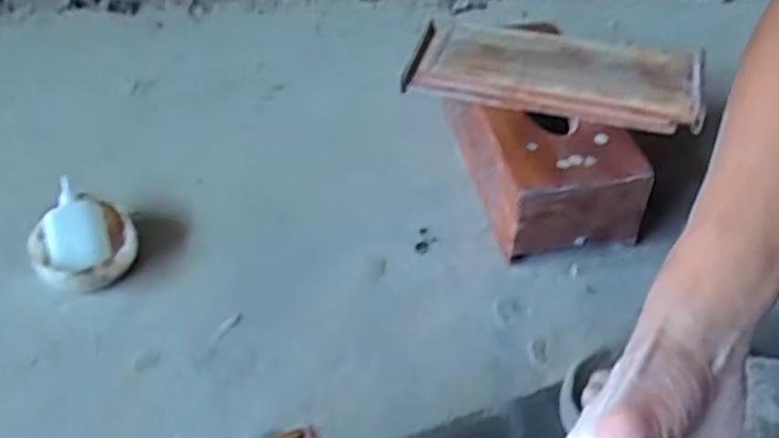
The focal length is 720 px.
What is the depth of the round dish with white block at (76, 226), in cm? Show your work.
Edges: (39, 221), (128, 270)
True size ≈ 9.6 cm
Size in the image = √((128 - 39)² + (270 - 221)²) = 102 px
Depth = focal length · true size / size in the image = 720 · 9.6 / 102 = 67.8 cm
